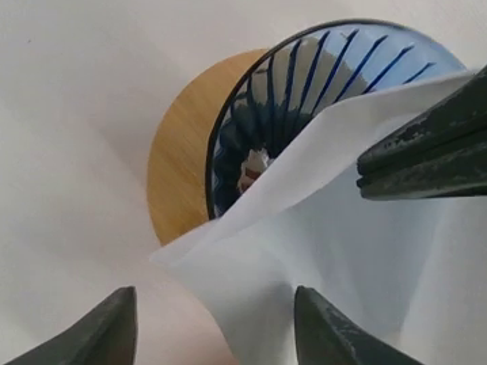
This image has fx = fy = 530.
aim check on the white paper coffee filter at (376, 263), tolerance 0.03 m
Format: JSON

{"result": false}

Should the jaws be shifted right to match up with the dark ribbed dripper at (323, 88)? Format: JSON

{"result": true}

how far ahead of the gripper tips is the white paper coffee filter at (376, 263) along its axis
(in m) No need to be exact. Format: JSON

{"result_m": 0.01}

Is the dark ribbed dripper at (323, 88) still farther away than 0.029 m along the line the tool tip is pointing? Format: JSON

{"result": true}

